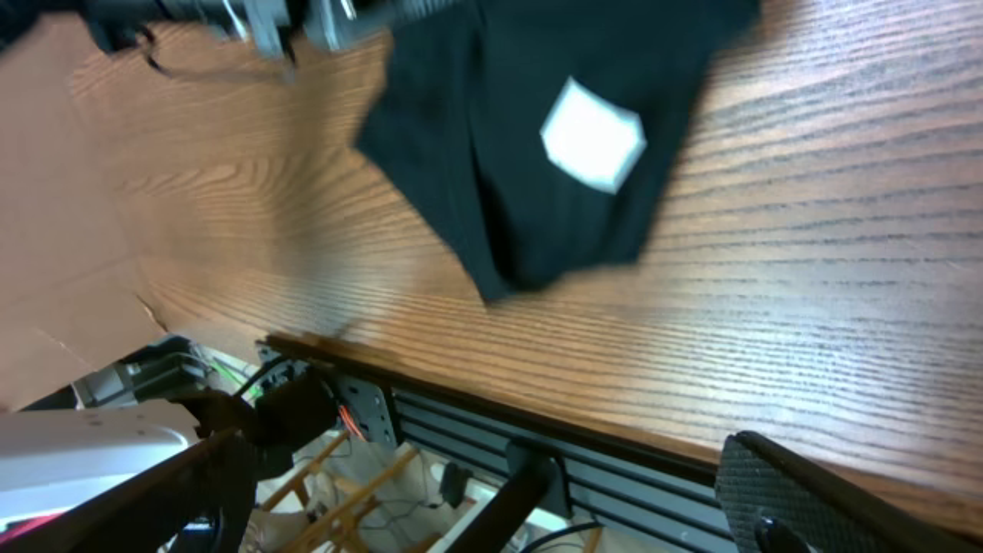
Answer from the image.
Input: What is the Euclidean distance from the gripper fingertips to the black fabric @ column 486, row 60, in inches? Reply in plain English.
Output: About 9.5 in from the black fabric @ column 486, row 60.
